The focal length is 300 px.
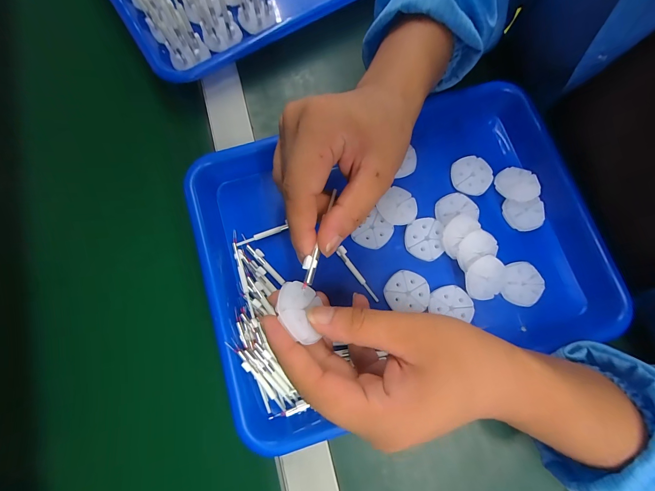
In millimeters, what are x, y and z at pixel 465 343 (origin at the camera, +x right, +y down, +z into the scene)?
(78, 56, 171)

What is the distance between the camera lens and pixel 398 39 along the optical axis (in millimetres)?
238

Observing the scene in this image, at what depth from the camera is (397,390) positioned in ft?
0.51

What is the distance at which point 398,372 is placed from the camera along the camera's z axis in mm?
165

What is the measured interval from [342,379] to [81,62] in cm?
211.7

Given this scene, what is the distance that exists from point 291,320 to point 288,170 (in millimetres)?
86

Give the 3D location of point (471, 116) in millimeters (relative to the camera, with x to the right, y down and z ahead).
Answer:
(142, -127, 297)

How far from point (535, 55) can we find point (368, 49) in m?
0.16

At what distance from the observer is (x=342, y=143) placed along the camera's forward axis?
0.17m

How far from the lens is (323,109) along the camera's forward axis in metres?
0.17

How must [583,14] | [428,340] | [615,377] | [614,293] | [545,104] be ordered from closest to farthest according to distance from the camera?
1. [428,340]
2. [615,377]
3. [583,14]
4. [614,293]
5. [545,104]

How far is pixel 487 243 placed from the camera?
0.857ft

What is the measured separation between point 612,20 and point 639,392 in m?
0.24

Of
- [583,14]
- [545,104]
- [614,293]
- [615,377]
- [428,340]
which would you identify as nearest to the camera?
[428,340]

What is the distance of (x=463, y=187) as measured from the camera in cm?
28.5

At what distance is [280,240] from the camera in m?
0.28

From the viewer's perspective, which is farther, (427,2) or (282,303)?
(427,2)

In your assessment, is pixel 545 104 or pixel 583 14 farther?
pixel 545 104

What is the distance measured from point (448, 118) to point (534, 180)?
0.10m

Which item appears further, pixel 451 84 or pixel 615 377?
pixel 451 84

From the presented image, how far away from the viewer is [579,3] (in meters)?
0.23

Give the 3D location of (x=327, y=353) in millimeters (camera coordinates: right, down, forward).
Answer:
(0, 66, 185)

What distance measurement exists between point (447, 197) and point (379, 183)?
119mm
